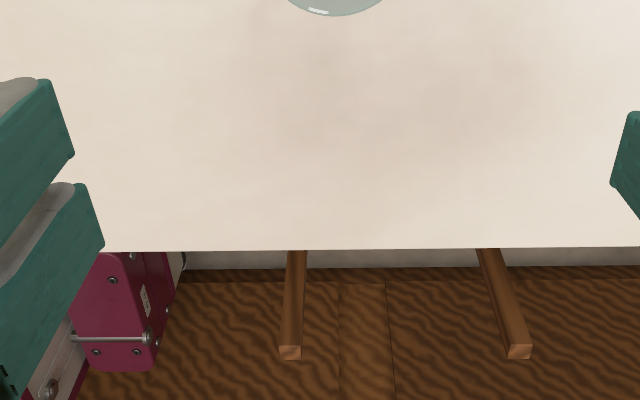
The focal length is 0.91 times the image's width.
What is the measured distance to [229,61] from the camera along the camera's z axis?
1.119 ft

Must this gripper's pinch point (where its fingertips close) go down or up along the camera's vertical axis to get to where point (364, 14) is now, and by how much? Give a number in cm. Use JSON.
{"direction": "up", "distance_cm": 9.3}

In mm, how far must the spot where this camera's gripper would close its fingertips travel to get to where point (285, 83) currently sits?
226

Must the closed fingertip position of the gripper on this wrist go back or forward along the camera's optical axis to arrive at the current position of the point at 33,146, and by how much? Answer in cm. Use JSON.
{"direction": "back", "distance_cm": 1.8}

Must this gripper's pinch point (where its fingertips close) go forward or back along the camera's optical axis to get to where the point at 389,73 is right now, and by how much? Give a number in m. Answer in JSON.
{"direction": "forward", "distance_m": 0.211}

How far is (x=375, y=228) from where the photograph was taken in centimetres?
41.3

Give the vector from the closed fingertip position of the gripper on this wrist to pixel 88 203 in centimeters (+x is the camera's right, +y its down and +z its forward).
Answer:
(-5.9, 1.1, 0.4)

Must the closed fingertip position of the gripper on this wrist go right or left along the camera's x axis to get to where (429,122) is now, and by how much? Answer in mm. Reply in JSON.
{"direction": "right", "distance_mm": 62}

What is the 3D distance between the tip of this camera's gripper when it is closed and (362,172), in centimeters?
25.4

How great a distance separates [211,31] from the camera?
0.33 meters

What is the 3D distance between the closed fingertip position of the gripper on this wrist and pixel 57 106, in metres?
0.06

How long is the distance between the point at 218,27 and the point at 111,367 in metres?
0.89

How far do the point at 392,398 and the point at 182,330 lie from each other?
0.47 metres

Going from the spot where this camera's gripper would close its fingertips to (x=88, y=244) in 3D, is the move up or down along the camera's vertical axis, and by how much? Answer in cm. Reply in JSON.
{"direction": "down", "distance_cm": 2.0}

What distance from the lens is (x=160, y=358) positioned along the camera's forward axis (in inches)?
47.92

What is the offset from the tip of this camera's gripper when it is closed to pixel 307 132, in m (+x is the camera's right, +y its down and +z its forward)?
(-0.013, -0.033, 0.236)

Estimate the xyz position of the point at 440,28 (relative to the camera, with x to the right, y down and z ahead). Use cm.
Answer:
(6.7, -9.6, 32.7)

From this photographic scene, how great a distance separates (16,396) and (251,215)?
0.30 m

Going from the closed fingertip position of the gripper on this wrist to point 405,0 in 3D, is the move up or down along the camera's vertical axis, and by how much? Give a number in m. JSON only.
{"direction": "up", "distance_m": 0.099}

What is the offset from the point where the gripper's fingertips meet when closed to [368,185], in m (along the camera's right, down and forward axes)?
(0.027, 0.000, 0.259)
